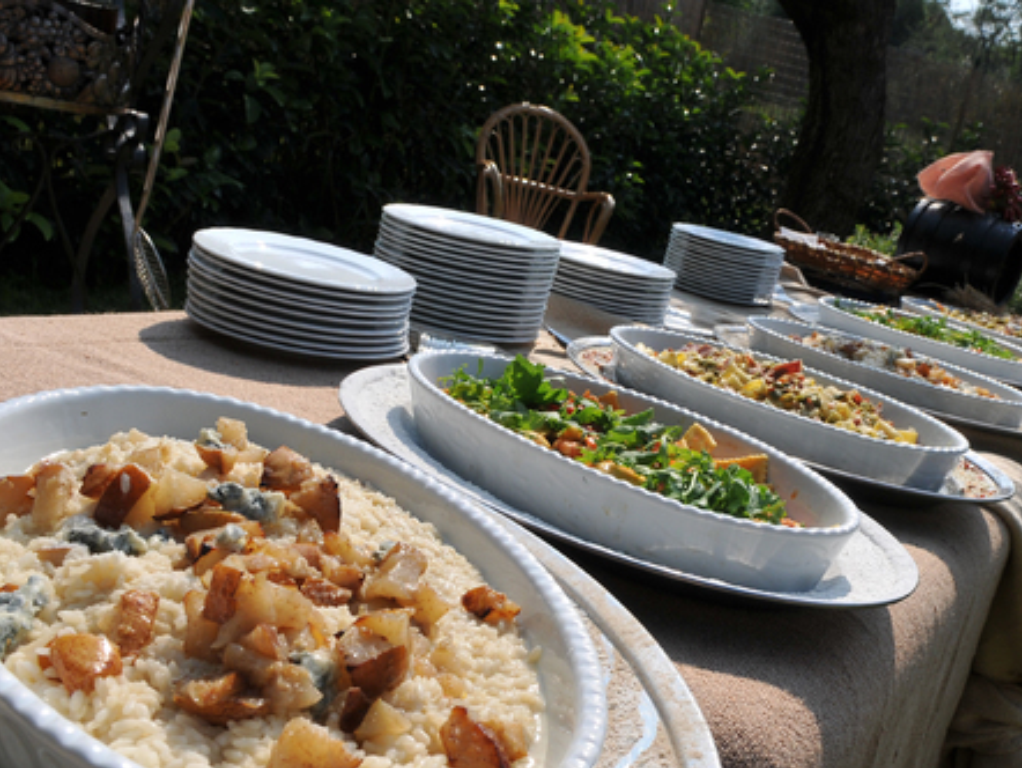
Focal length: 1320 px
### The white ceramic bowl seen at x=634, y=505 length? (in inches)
about 13 inches

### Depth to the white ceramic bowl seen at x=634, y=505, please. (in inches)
about 38 inches

